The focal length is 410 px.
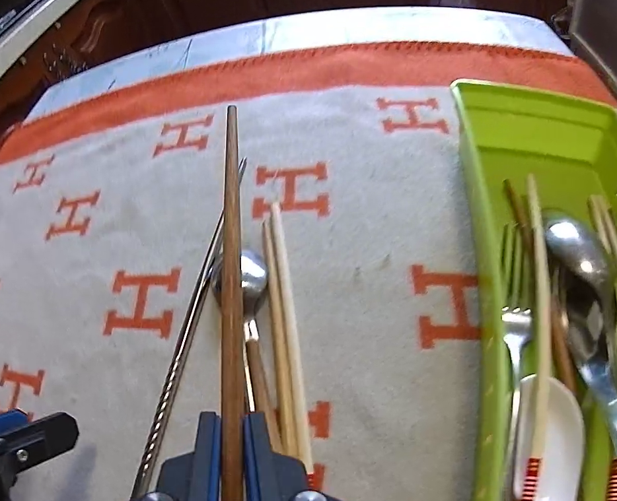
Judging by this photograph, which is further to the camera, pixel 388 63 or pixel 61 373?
pixel 388 63

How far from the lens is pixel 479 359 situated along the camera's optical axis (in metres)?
0.170

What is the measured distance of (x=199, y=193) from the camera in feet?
0.852

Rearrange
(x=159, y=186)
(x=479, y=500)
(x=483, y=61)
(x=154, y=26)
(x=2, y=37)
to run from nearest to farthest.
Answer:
(x=479, y=500), (x=159, y=186), (x=483, y=61), (x=2, y=37), (x=154, y=26)

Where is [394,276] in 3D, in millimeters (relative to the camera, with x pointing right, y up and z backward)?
(44, -12, -202)

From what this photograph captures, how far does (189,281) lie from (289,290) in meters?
0.060

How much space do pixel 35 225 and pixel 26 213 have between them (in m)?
0.030

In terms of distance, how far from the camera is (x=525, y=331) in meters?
0.167

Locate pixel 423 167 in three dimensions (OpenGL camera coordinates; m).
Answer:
(0.072, 0.053, -0.242)

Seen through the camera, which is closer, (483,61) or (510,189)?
(510,189)

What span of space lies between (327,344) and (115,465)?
12.3 cm

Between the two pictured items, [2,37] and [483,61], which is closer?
[483,61]

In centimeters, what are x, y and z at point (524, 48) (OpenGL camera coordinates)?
(21.3, 19.9, -31.3)

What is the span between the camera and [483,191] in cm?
16.6

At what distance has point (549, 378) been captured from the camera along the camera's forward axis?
5.70 inches

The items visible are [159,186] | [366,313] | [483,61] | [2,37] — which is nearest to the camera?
[366,313]

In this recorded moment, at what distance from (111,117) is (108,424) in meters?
0.300

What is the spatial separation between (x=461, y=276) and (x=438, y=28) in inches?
11.63

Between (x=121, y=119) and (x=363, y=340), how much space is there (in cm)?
30.7

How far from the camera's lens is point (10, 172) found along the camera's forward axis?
13.77 inches

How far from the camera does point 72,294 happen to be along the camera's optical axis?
0.231 metres

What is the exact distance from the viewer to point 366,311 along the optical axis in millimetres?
193

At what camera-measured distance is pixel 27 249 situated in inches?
10.53
